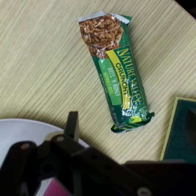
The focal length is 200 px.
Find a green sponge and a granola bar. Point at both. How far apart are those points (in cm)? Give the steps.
Green sponge: pixel (177, 131), depth ≈ 22.9 cm
Granola bar: pixel (119, 73), depth ≈ 20.9 cm
Offset in the image plane ≈ 9.4 cm
Depth offset = 22.9 - 20.9 = 2.0 cm
Distance = √(offset in the image plane² + depth offset²) = √(9.4² + 2.0²) = 9.6 cm
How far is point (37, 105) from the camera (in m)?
0.256
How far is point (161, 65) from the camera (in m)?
0.230
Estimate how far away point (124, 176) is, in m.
0.079
